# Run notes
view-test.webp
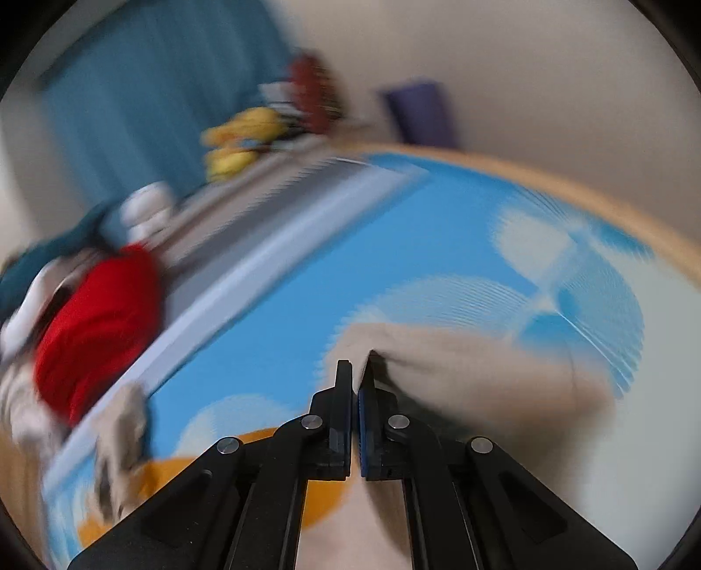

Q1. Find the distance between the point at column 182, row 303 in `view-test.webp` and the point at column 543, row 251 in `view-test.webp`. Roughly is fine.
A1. 810 mm

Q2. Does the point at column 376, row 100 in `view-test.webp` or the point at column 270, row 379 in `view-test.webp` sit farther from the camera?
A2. the point at column 376, row 100 in `view-test.webp`

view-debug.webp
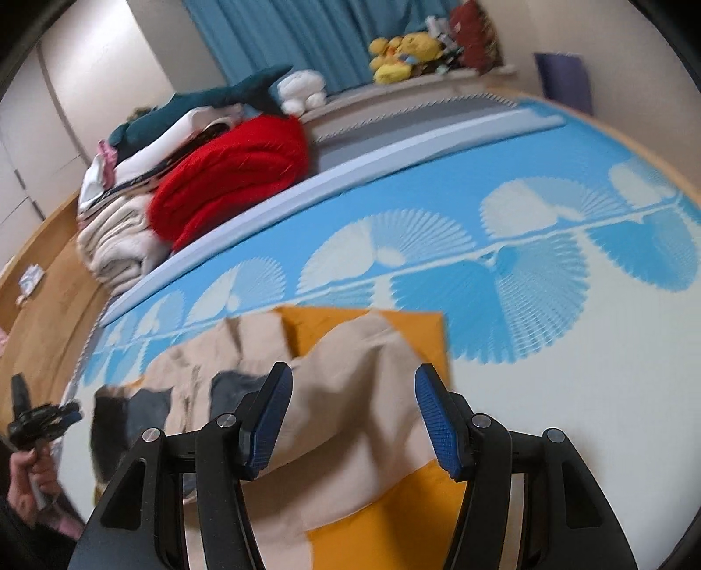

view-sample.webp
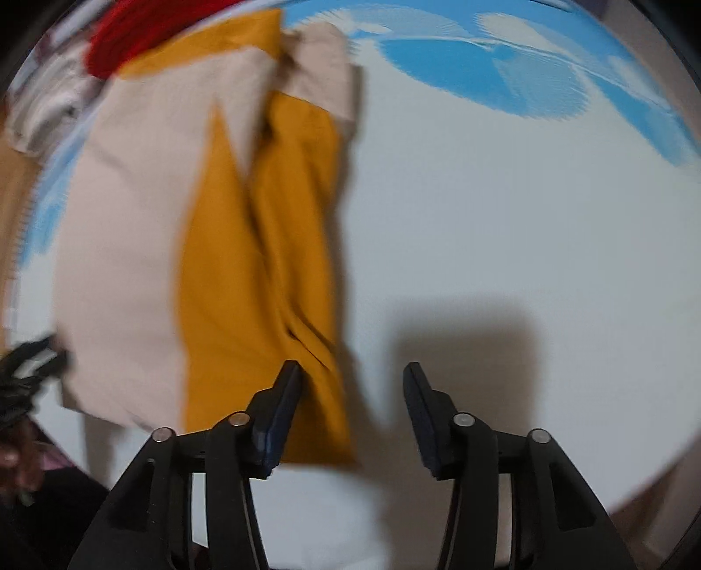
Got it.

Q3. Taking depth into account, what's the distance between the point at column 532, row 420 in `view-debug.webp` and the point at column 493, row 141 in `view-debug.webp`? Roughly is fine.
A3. 606 mm

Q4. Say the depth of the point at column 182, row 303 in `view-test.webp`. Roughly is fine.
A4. 639 mm

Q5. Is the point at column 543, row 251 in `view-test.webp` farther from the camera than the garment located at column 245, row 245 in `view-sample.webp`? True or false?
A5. true

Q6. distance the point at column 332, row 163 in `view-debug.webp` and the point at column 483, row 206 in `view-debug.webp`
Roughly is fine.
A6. 537 mm

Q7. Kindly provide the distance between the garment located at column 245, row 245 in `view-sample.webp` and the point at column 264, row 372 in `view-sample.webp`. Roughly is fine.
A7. 64 mm

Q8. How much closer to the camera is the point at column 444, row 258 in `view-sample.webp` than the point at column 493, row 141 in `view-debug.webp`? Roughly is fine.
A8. 340 mm

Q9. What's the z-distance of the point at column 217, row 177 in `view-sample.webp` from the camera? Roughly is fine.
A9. 129 mm

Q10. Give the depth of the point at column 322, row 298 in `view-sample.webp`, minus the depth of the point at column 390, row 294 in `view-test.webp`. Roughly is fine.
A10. -243 mm

